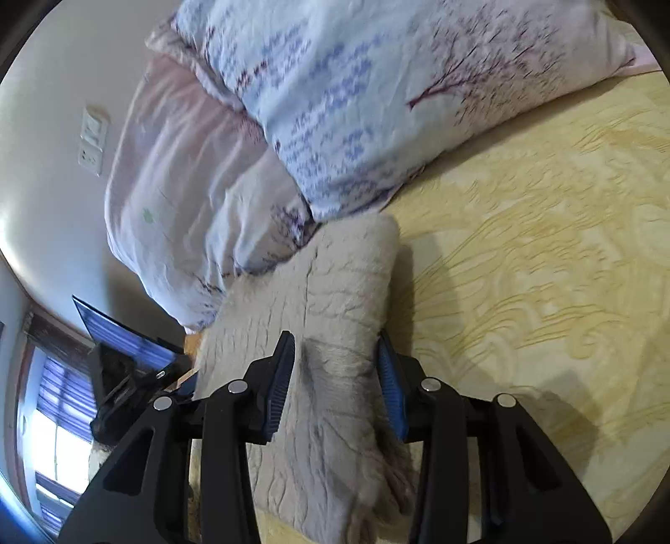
### How much distance separates the camera from point (144, 332)?
A: 0.817 m
B: 0.460 m
C: 1.451 m
A: 0.817 m

### Which is further into the scene, point (279, 148) or point (395, 332)?
A: point (395, 332)
B: point (279, 148)
B: point (279, 148)

### How far does the camera sit from point (369, 331)?
A: 0.236 m
B: 0.123 m
B: 0.123 m

